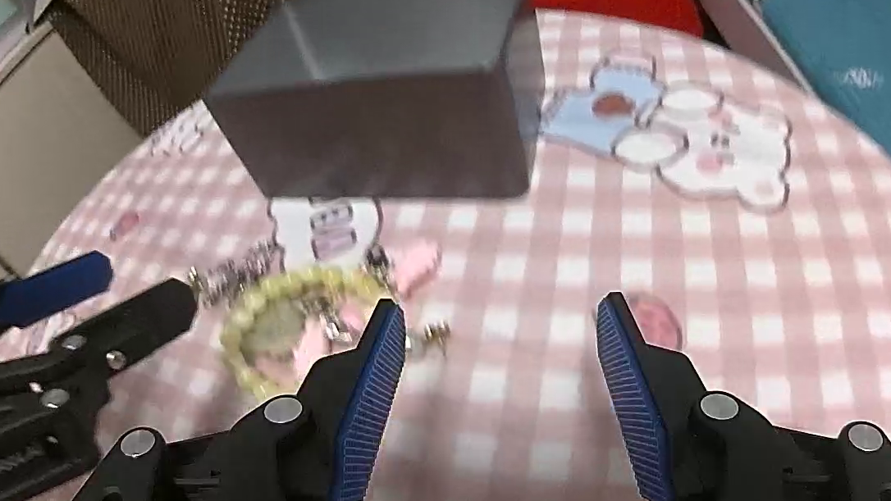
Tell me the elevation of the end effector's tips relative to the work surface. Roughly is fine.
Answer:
about 4 cm
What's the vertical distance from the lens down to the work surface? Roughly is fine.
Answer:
about 16 cm
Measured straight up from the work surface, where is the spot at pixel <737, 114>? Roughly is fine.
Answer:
about 0 cm
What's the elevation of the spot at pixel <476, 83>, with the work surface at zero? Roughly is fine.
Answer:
about 6 cm
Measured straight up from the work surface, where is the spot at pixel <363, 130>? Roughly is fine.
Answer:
about 4 cm
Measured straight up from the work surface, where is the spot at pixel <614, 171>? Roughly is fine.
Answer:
about 0 cm
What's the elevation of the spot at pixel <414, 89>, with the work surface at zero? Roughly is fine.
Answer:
about 6 cm
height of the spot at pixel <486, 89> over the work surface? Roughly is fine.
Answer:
about 6 cm
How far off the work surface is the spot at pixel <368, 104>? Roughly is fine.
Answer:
about 6 cm
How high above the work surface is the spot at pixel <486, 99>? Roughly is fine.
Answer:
about 5 cm
